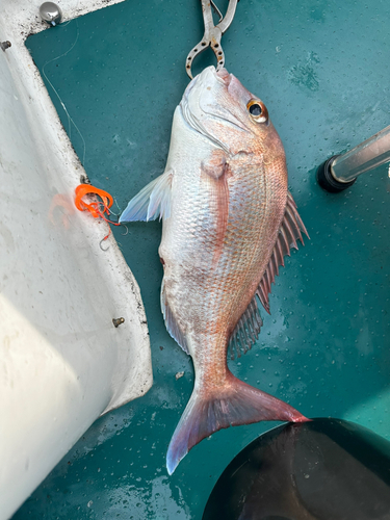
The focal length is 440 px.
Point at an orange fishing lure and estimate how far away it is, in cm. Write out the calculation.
Position in the image: (95, 205)
Endpoints: (78, 185), (115, 225)
Size in pixels = √((115 − 78)² + (225 − 185)²) = 54 px
Physical size ≈ 6.3 cm
Distance from the camera = focal length × physical size / size in pixels = 440 × 6.3 / 54 = 51.3 cm
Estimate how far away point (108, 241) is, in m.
0.519
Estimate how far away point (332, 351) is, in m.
0.549
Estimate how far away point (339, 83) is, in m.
0.561
